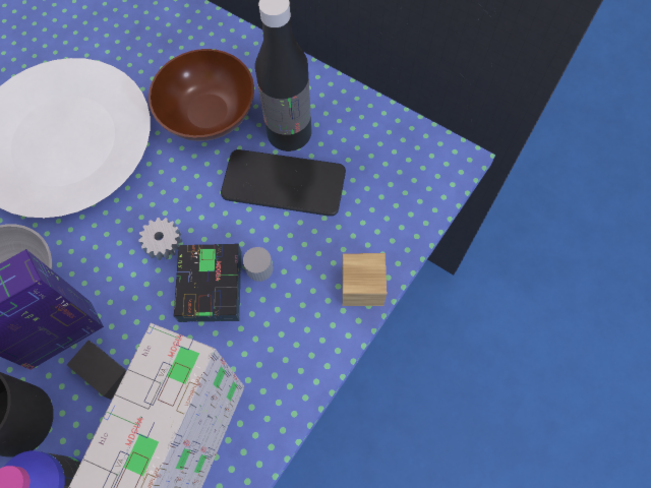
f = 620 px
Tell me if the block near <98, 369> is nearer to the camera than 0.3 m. no
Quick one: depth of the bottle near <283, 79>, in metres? 0.678
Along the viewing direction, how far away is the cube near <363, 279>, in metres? 0.693
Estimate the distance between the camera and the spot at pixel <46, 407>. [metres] 0.670
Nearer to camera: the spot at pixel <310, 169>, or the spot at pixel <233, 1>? spot at pixel <310, 169>
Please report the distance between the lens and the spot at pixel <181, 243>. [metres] 0.764
